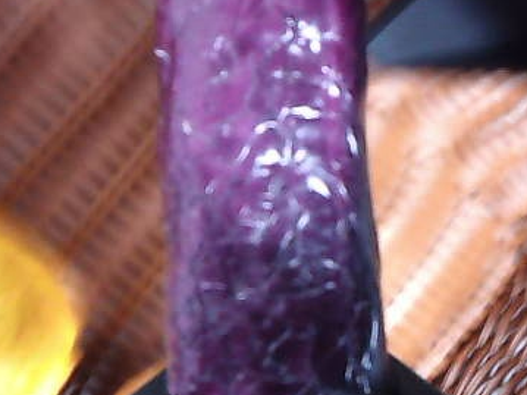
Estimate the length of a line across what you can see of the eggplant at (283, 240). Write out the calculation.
True size: about 2.9 cm
Opposite edges: (170, 248), (372, 234)
Apparent size = sqrt((372 - 170)^2 + (248 - 234)^2) = 202 px
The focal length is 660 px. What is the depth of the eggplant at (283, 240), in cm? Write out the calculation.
Depth = focal length * true size / apparent size = 660 * 2.9 / 202 = 9.5 cm
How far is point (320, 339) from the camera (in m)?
0.091
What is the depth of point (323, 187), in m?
0.092
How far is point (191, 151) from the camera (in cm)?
9.3
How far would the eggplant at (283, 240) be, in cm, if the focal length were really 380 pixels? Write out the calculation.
Depth = focal length * true size / apparent size = 380 * 2.9 / 202 = 5.5 cm
